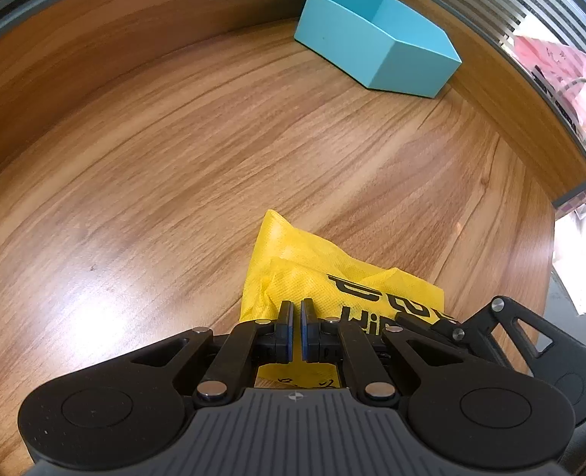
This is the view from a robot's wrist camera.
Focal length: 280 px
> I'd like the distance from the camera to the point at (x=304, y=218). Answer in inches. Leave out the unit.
9.5
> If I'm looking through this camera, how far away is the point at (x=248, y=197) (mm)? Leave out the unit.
235
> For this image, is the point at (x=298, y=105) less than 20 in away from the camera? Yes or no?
yes
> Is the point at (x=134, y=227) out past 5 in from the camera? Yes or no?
yes
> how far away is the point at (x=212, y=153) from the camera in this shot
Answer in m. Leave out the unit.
0.244
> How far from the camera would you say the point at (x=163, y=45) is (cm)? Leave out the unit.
26.9
